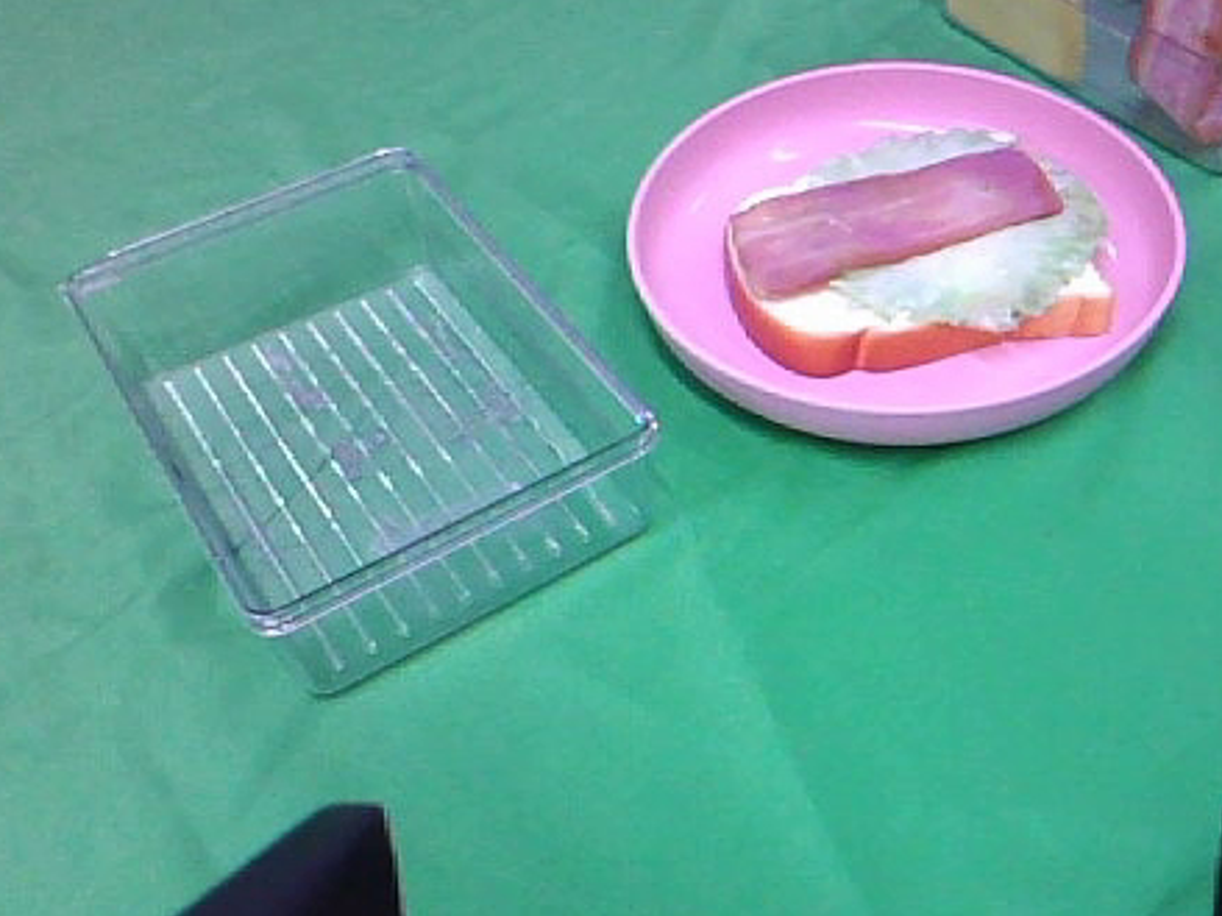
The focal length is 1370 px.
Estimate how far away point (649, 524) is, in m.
0.47
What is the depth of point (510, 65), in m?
0.66
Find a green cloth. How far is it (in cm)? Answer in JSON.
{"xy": [803, 822], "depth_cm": 39.6}
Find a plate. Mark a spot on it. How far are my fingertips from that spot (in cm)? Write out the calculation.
Where the fingertips would meet: at (800, 893), depth ≈ 12.1 cm
Plate: at (766, 135), depth ≈ 58.0 cm
Forward = object depth − fingertip depth = 58.0 − 12.1 = 45.9 cm
Right of the fingertips ≈ -1.5 cm
Down from the fingertips ≈ -19.9 cm
Distance = √(forward² + right² + down²) = √(45.9² + (-1.5)² + (-19.9)²) = 50.1 cm
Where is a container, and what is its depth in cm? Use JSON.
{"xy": [396, 446], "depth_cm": 49.3}
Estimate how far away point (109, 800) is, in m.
0.40
